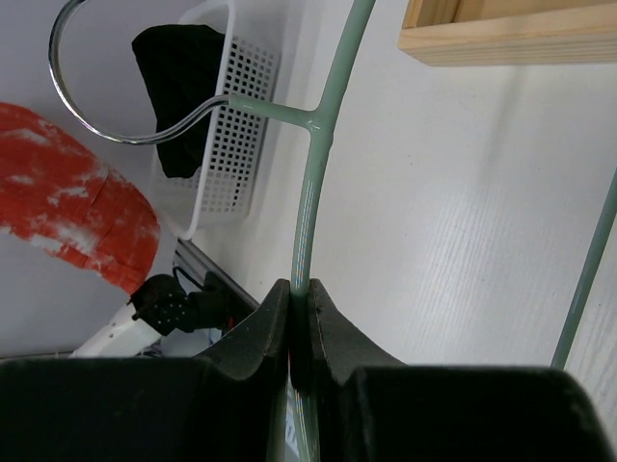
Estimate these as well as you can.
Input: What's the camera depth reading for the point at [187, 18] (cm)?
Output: approximately 62.1 cm
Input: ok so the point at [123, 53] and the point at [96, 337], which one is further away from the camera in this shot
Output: the point at [123, 53]
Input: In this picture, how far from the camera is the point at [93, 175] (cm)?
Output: approximately 56.5 cm
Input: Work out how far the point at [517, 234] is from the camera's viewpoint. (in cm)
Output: approximately 28.8 cm
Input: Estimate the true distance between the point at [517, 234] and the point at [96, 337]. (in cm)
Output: approximately 56.0 cm
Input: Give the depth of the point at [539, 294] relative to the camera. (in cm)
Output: approximately 27.3 cm
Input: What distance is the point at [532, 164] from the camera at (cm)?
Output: approximately 28.2 cm
